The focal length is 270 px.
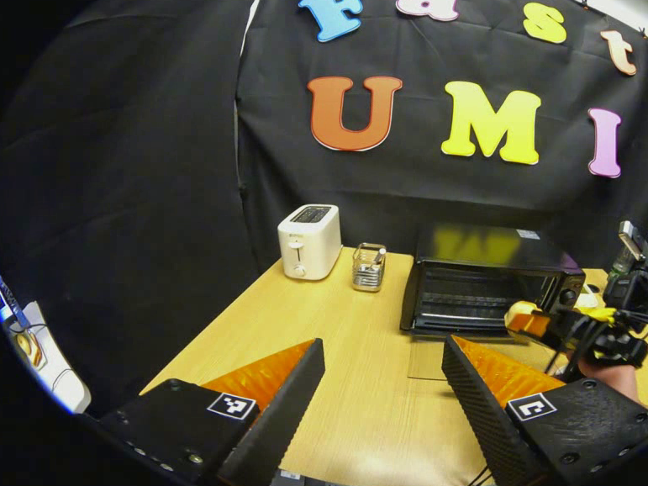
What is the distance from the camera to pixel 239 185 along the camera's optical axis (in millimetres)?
948

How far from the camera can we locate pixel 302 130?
84.8 cm

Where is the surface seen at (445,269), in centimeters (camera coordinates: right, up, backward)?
(19.7, -5.2, -40.5)

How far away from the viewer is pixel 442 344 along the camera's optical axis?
1.487ft

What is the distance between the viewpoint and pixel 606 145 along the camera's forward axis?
1.559ft

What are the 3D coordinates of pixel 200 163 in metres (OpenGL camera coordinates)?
(-0.422, 0.279, -0.787)

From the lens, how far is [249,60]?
743mm

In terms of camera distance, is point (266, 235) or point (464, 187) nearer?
point (464, 187)

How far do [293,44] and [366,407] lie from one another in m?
1.169

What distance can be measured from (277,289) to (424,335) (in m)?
0.370

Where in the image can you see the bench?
(325, 340)

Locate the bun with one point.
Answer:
[519, 312]

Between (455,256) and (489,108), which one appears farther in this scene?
(489,108)

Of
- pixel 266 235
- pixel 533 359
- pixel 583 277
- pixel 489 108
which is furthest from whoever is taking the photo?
pixel 266 235

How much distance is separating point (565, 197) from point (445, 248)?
63.8 cm

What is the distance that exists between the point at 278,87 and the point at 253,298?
30.19 inches

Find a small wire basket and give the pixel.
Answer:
[368, 266]

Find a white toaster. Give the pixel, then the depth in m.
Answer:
(309, 241), 0.641 m

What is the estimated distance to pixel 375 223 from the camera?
90.9cm

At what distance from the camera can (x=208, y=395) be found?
0.259 ft

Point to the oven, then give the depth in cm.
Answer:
(489,282), 54.9 cm

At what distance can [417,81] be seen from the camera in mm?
702
